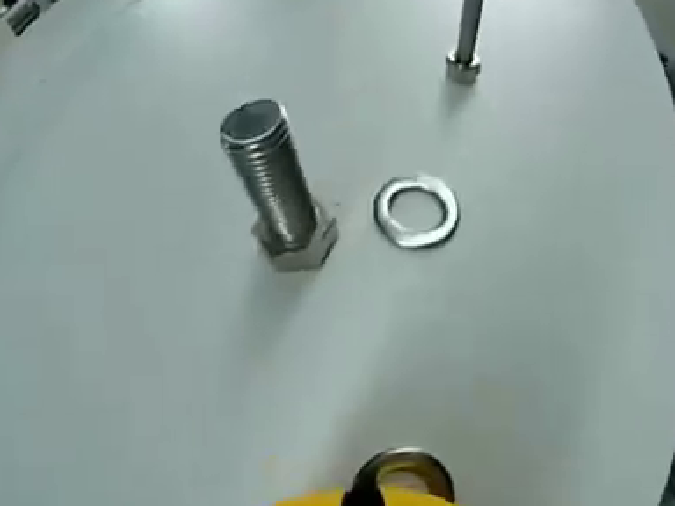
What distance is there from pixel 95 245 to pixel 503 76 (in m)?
0.25

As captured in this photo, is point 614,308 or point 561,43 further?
point 561,43

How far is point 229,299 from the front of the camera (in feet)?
0.49

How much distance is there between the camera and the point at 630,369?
11.8 cm

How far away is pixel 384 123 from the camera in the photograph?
0.18m

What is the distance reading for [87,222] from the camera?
183mm

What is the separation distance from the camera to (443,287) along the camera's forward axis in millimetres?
143

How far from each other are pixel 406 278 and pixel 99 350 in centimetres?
14.7

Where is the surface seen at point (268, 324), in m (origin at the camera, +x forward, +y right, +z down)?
(0.145, -0.028, 0.028)

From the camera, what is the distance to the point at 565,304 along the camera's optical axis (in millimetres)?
134

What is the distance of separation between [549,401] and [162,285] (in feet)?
0.57

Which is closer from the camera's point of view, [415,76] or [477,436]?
[477,436]

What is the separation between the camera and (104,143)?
0.692 feet

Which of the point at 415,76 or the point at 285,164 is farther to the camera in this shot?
the point at 415,76

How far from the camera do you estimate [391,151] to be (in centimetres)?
17.3

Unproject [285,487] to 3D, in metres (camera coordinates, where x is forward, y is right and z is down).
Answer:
(0.117, -0.021, 0.086)

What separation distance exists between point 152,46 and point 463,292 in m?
0.32

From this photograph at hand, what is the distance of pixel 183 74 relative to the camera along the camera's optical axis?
0.23 meters

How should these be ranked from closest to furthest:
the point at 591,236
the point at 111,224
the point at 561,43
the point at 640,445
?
the point at 640,445 < the point at 591,236 < the point at 111,224 < the point at 561,43

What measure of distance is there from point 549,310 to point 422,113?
0.12 meters

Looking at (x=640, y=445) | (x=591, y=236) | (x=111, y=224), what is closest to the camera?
(x=640, y=445)

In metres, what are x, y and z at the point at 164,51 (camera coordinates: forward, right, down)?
(0.252, -0.141, -0.173)

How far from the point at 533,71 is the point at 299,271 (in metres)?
0.19
